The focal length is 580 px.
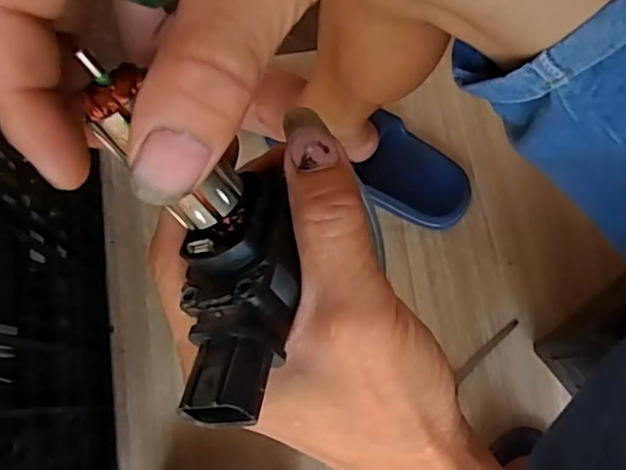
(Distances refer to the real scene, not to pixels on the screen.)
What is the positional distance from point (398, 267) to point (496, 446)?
0.24 metres

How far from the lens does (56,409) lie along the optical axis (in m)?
0.55

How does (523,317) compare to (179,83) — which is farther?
(523,317)

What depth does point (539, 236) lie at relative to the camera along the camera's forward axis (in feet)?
2.39

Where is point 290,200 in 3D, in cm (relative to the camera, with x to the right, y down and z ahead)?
(-0.7, -1.1, 18.2)

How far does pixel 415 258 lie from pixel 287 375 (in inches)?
22.59

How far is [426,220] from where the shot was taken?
0.72 m

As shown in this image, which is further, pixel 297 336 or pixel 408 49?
pixel 408 49

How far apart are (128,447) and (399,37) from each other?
0.55 m

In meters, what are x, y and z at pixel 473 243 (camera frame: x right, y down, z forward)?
(0.210, 0.011, 0.745)

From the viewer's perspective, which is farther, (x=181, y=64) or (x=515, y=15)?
(x=515, y=15)

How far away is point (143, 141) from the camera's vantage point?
0.448ft

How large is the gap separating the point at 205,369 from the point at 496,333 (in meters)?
0.61

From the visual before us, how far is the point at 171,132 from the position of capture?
0.450 feet

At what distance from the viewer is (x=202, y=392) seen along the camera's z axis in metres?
0.16

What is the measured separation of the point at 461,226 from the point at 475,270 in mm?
60

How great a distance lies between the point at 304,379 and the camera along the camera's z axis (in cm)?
17.9

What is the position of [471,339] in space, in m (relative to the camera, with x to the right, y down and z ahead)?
(0.195, 0.128, 0.701)

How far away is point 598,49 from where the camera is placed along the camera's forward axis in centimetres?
31.8

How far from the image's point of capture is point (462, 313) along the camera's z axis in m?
0.71

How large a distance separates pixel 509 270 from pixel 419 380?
588 mm

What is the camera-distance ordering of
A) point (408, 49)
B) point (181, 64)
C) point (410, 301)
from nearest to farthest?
1. point (181, 64)
2. point (408, 49)
3. point (410, 301)

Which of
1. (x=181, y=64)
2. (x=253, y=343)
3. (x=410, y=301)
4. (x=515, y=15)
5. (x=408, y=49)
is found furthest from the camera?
(x=410, y=301)
